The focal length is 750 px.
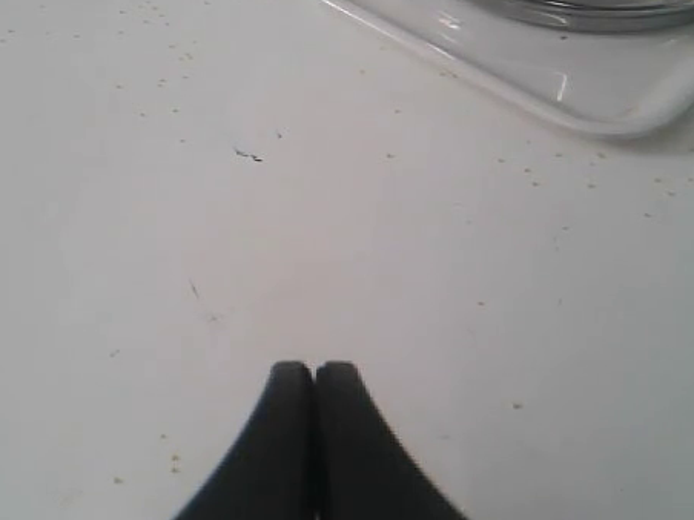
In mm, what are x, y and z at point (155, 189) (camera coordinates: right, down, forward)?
(-76, -28, 297)

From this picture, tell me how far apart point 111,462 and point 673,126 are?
23.9 cm

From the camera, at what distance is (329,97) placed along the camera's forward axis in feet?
1.077

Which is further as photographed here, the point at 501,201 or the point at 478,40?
the point at 478,40

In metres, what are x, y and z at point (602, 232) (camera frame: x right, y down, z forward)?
(0.088, -0.010, 0.269)

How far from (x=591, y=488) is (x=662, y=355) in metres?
0.050

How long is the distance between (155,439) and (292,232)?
0.294 ft

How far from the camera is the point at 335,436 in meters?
0.093

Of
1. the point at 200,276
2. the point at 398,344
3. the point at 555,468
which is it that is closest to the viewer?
the point at 555,468

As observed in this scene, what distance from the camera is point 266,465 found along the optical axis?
8.6cm

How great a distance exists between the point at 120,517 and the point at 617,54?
0.267 m

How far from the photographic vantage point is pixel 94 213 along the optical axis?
0.290 meters

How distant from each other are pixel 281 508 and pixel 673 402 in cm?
17.8

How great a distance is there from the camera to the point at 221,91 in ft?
1.101

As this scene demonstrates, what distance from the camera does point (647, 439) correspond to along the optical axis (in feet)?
0.717

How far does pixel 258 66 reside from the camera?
0.346m

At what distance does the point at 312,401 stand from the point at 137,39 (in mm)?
312

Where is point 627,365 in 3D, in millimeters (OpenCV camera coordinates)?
(83, 31, 234)

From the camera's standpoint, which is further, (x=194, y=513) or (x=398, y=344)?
(x=398, y=344)

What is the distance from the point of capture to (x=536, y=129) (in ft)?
1.004

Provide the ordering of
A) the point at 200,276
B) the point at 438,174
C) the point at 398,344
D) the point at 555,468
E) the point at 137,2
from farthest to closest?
the point at 137,2 → the point at 438,174 → the point at 200,276 → the point at 398,344 → the point at 555,468

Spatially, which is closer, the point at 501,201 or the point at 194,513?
the point at 194,513

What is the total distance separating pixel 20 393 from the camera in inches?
9.42
